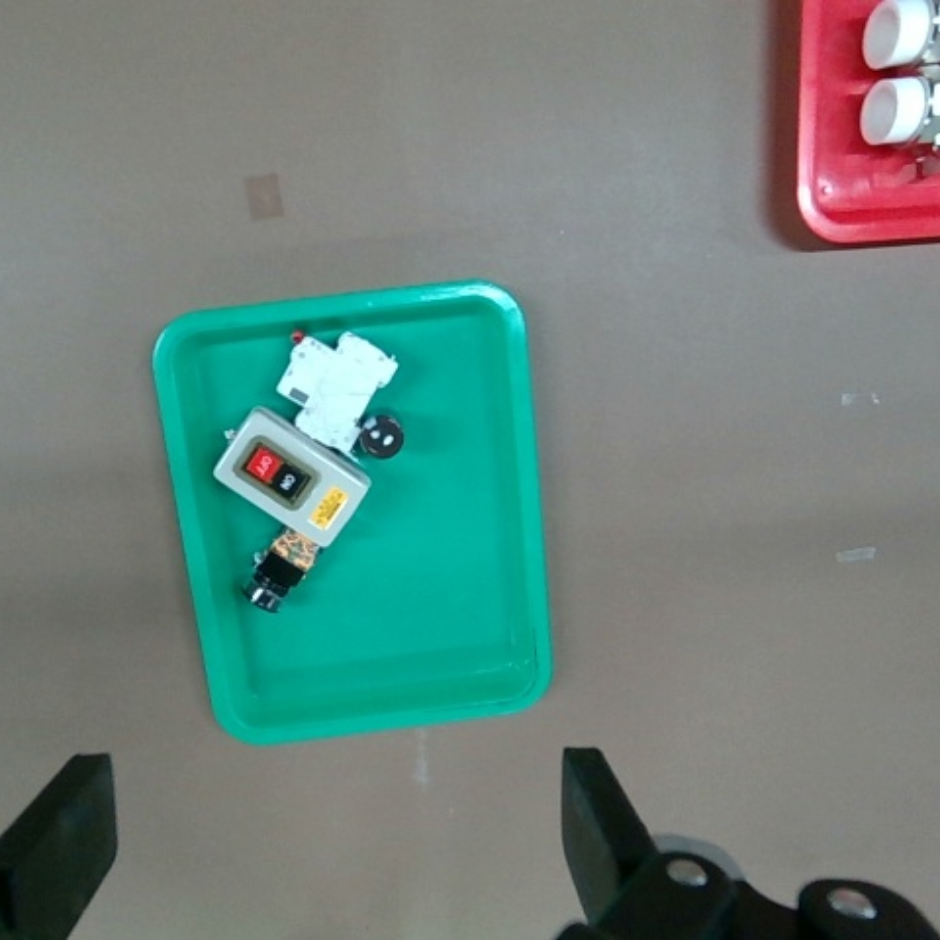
Tell me how far into the scene the green tray near <416, 625> sits, measured from the camera.
Answer: I'd say 60.4 cm.
I'm aiming for the green tray near <416, 625>: left or right from here?
Answer: Should be right.
